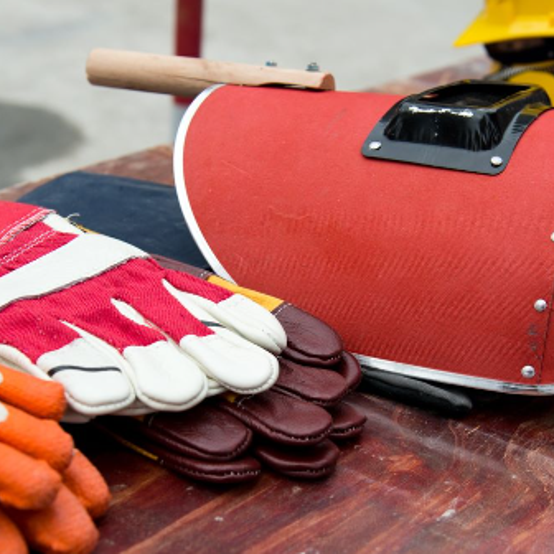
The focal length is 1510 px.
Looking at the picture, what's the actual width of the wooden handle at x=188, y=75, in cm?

2.7 cm

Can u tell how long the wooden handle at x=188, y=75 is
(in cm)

18.2 cm

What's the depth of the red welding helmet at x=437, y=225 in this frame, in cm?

95.9 cm

